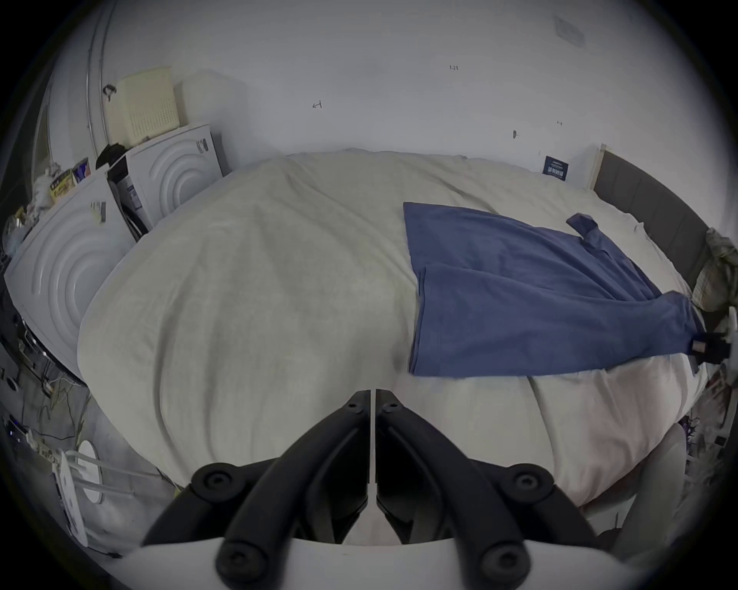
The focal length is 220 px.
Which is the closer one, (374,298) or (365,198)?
(374,298)

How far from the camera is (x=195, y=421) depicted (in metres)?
0.147

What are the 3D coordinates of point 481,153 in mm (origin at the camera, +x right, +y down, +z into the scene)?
(558, -708, 851)

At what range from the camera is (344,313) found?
0.236 m

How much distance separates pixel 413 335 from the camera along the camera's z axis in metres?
0.215

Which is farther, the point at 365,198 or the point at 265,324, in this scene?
the point at 365,198

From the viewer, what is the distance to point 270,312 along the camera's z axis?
238 mm

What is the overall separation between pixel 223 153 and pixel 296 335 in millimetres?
1429

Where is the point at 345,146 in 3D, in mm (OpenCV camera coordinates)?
(-120, -746, 928)

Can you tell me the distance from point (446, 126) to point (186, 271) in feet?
3.722

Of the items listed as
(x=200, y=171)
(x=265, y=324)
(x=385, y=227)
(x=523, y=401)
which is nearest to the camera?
(x=523, y=401)

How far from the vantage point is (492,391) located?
0.563 feet

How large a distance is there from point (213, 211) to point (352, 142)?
765mm

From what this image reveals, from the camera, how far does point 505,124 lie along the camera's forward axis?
0.710 metres

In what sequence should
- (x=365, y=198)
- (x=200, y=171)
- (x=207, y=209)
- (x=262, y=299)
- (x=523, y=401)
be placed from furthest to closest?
(x=200, y=171)
(x=207, y=209)
(x=365, y=198)
(x=262, y=299)
(x=523, y=401)

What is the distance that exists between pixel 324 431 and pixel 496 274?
0.922ft

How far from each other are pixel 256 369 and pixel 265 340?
3.4 centimetres

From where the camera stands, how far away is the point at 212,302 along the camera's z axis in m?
0.251

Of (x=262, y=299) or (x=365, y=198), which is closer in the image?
(x=262, y=299)

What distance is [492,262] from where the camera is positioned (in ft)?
0.923

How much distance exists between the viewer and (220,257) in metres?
0.319

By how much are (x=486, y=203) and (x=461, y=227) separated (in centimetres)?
16.5

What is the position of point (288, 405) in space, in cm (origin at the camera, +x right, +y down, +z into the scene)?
(-7.1, 9.7, 17.0)
